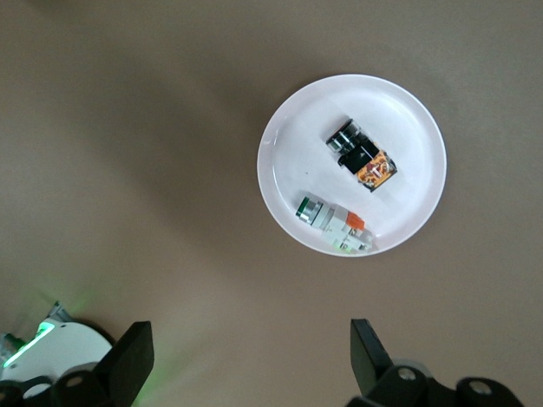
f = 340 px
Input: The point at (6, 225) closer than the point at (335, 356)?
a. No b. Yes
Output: a
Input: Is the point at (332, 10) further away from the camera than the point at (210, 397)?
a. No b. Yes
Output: a
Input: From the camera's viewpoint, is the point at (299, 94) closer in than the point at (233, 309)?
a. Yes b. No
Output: a
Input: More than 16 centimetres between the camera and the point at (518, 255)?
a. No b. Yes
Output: b
